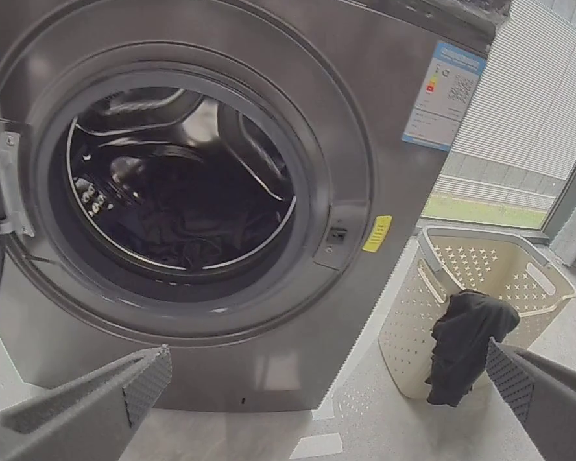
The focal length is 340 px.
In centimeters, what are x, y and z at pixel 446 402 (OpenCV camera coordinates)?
(31.0, 36.0, 60.8)

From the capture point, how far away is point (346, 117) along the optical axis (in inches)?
12.37

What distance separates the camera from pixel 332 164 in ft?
1.147

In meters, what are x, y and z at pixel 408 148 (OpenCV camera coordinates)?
(0.128, -0.086, 0.336)

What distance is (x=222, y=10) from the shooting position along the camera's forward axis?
0.801ft

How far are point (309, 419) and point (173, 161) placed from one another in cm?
58.0

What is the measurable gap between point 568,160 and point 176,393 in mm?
1925

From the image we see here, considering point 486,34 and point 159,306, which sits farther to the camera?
point 159,306

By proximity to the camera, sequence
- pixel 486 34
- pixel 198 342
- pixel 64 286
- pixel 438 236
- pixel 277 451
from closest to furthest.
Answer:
pixel 486 34
pixel 64 286
pixel 198 342
pixel 277 451
pixel 438 236

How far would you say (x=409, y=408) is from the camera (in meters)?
0.719

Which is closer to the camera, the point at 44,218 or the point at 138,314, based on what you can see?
the point at 44,218

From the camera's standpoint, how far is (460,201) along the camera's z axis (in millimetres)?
1420

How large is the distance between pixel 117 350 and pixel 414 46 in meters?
0.566

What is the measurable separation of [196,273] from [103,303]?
0.452 ft

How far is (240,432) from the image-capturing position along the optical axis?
61.8cm

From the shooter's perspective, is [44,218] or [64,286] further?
[64,286]

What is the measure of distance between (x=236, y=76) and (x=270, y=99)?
0.039 metres

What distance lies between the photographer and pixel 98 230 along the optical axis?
0.449 metres

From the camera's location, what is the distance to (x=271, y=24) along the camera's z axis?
0.254 metres

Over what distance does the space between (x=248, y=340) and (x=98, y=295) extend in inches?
8.51

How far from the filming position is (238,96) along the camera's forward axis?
0.953 ft

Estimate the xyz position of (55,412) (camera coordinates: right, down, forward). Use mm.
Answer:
(-51, 41, 63)

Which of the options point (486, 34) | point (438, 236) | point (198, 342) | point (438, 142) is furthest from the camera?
point (438, 236)
